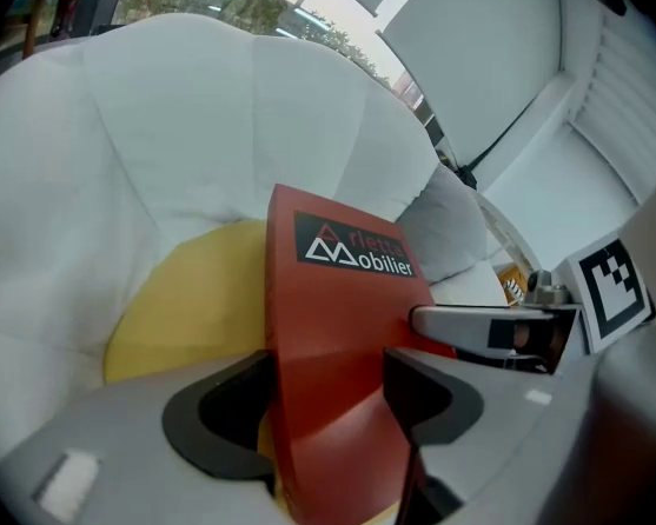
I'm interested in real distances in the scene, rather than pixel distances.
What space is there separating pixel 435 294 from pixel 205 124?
448mm

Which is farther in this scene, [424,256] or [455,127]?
[455,127]

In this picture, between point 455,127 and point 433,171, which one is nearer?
point 433,171

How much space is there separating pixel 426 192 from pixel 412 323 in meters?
0.328

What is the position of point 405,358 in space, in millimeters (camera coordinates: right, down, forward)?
(36, 44, 72)

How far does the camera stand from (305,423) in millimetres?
64

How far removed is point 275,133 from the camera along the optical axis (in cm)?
21.4

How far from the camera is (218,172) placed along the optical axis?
170mm

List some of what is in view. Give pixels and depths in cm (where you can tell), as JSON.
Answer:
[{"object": "red cover", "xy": [332, 379], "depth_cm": 8.0}, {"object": "yellow cushion", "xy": [181, 301]}]

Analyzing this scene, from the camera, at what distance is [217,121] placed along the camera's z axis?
15.6 cm

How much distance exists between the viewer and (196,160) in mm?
147

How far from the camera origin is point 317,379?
0.077 m

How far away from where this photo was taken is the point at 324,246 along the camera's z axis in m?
0.117

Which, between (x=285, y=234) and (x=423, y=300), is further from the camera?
(x=423, y=300)

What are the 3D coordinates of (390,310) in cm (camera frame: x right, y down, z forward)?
(4.3, 3.3, 11.5)

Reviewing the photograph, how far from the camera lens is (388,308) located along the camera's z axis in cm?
11.5

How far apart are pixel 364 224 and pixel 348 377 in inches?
4.40
